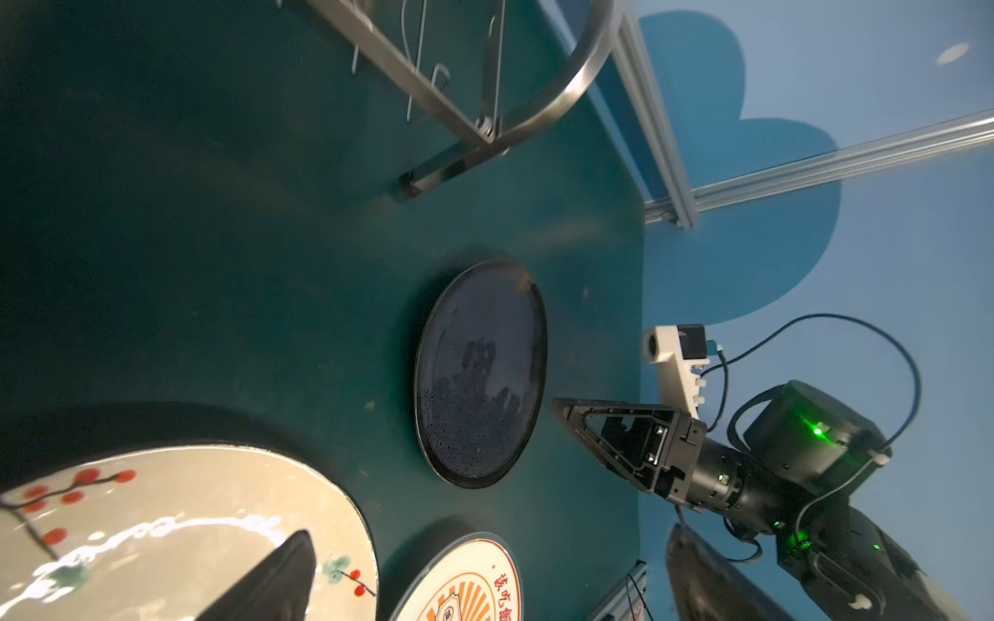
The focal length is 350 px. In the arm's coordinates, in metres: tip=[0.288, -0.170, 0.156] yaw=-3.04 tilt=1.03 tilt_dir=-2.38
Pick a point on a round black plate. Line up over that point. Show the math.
Round black plate: pixel (484, 343)
Where the gripper would land: (281, 471)
Offset right in the picture ≈ 0.167 m
Offset up in the picture ≈ 0.068 m
Picture right, in the arm's axes = (cos(yaw), sin(yaw)) = (cos(-3.04), sin(-3.04)) = (-0.995, -0.101)
Picture up, in the arm's axes = (-sin(yaw), cos(yaw)) = (0.101, -0.995)
Move = offset right × picture right + offset up × picture up = 0.167 × (-0.995, -0.101) + 0.068 × (0.101, -0.995) = (-0.159, -0.085) m
Target = tip + move = (0.288, -0.170) + (-0.159, -0.085) = (0.129, -0.255) m
Distance to move = √((-0.159)² + (-0.085)²) = 0.180 m
Lined up before the move (within 0.02 m)? 0.180 ≥ 0.02, so no
